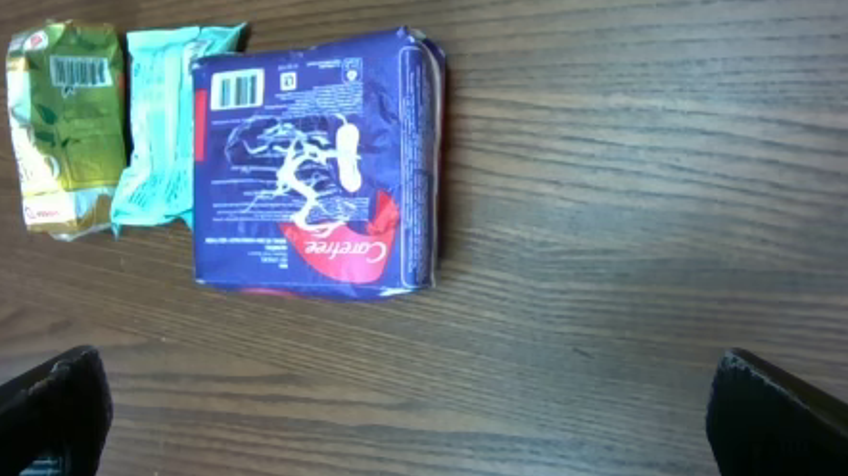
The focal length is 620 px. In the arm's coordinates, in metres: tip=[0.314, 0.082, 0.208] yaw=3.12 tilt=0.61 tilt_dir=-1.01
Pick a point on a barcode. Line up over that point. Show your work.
Barcode: at (79, 71)
Where the gripper would land: (571, 256)
Offset right in the image ≈ -0.261 m
Offset up in the image ≈ 0.098 m
Image right, in the arm's axes = (cos(yaw), sin(yaw)) = (cos(3.12), sin(3.12)) = (-1.000, 0.022)
Image up, in the arm's axes = (-sin(yaw), cos(yaw)) = (-0.022, -1.000)
Move = offset right · image right + offset up · image up = -0.261 · (-1.000, 0.022) + 0.098 · (-0.022, -1.000) = (0.259, -0.104) m
Target = tip + move = (0.314, 0.082) + (0.259, -0.104) = (0.573, -0.022) m
Distance to move = √(0.259² + (-0.104)²) = 0.279 m
Already lined up (within 0.02 m)? 0.279 ≥ 0.02, so no
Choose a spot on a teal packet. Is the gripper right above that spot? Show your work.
Teal packet: at (152, 202)
Where the gripper would land: (571, 256)
Offset right in the image ≈ -0.233 m
Offset up in the image ≈ 0.025 m
Image right, in the arm's axes = (cos(yaw), sin(yaw)) = (cos(3.12), sin(3.12)) = (-1.000, 0.022)
Image up, in the arm's axes = (-sin(yaw), cos(yaw)) = (-0.022, -1.000)
Move = offset right · image right + offset up · image up = -0.233 · (-1.000, 0.022) + 0.025 · (-0.022, -1.000) = (0.232, -0.030) m
Target = tip + move = (0.314, 0.082) + (0.232, -0.030) = (0.546, 0.052) m
Distance to move = √(0.232² + (-0.030)²) = 0.234 m
Lined up (within 0.02 m)? 0.234 ≥ 0.02, so no
